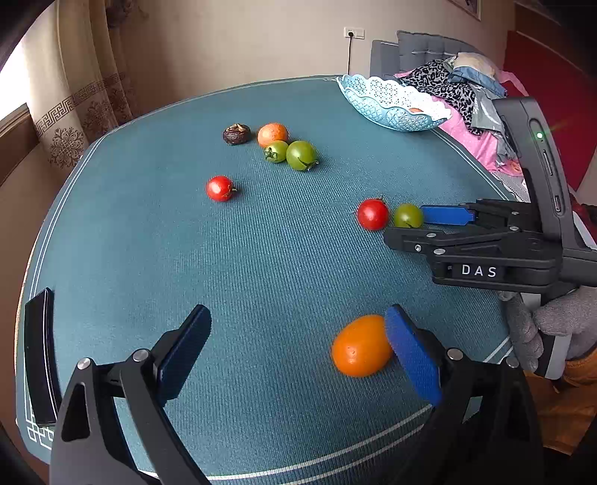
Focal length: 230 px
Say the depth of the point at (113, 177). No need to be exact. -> 27cm
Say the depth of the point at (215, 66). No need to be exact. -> 104cm
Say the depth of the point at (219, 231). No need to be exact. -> 20cm
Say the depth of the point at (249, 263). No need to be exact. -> 18cm
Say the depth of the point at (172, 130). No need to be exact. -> 35cm
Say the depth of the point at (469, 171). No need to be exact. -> 27cm
